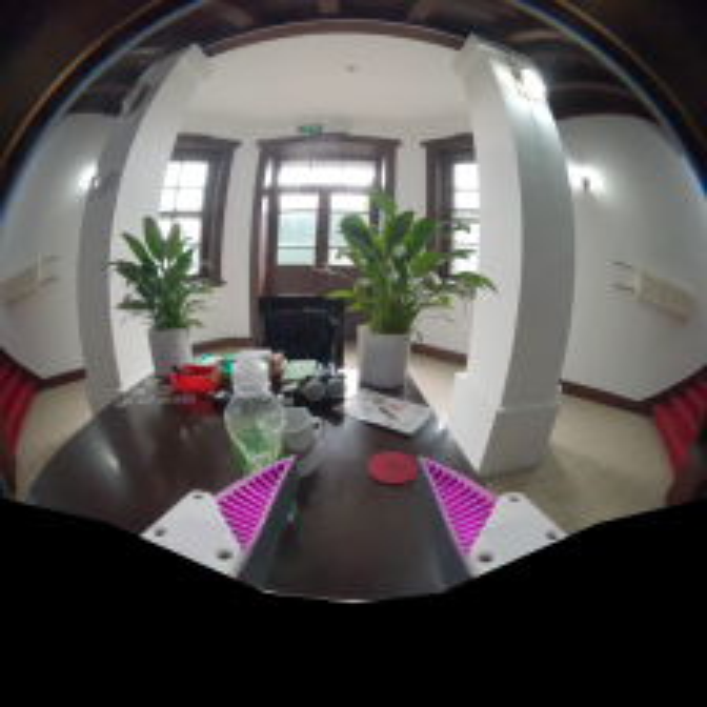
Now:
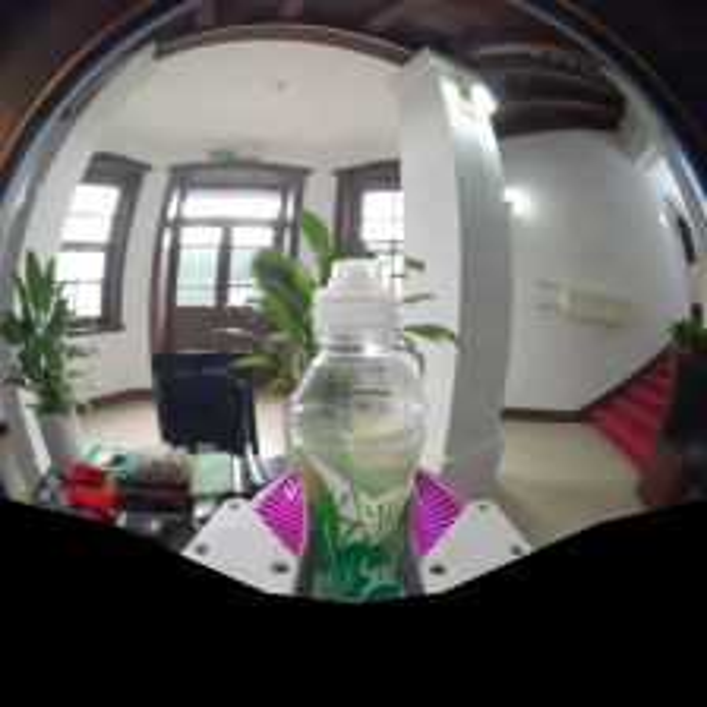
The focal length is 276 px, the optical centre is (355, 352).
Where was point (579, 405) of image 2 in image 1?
[643, 396]
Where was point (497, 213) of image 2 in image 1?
[558, 190]
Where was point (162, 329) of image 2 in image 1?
[263, 285]
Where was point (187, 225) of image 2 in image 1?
[285, 193]
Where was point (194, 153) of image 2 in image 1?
[281, 128]
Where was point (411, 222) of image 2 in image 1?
[484, 194]
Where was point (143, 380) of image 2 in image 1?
[242, 330]
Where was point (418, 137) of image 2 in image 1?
[484, 116]
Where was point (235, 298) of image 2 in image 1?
[335, 258]
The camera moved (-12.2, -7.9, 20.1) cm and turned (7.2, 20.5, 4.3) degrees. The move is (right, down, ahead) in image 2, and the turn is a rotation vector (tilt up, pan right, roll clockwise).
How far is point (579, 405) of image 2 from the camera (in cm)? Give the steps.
Match in image 1: (643, 396)
Lens distortion: too large to triangulate
Estimated depth ≈ 226.5 cm
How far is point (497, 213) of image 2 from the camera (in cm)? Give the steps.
Match in image 1: (558, 190)
Lens distortion: too large to triangulate
Estimated depth ≈ 112.7 cm
